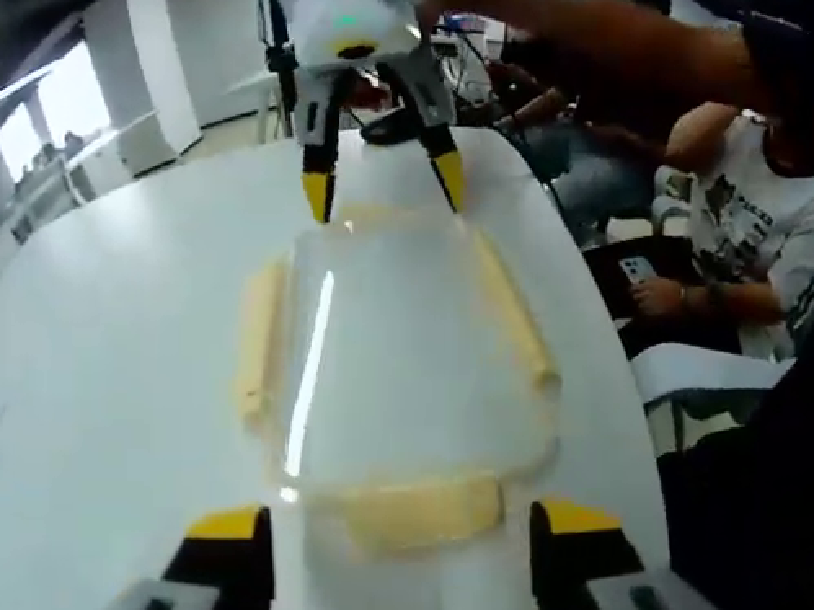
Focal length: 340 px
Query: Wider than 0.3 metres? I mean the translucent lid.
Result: no
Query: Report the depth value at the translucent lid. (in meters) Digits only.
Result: 0.176
